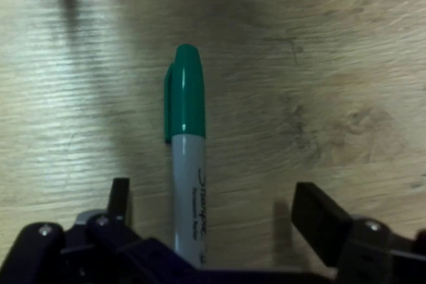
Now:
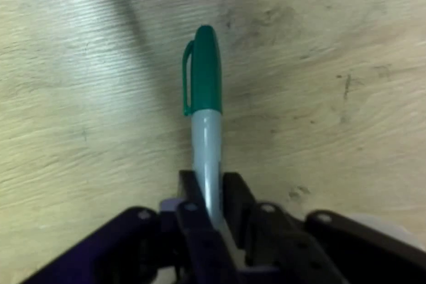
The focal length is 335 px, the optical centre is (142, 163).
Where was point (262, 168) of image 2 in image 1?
out of view
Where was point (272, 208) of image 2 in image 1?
on the gripper
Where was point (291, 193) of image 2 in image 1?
out of view
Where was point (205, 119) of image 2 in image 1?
moved
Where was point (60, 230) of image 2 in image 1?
out of view
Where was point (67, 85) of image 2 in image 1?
[27, 202]
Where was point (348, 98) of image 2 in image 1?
out of view
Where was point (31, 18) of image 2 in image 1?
out of view
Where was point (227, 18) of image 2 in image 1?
[299, 118]
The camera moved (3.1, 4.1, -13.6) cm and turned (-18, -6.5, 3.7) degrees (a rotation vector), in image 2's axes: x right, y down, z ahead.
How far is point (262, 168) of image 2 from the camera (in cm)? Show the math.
Match in image 1: out of view, so can't triangulate
Depth ≈ 31.1 cm
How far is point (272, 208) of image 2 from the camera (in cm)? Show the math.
Match in image 1: it moves with the camera, so can't triangulate
Depth ≈ 12.7 cm
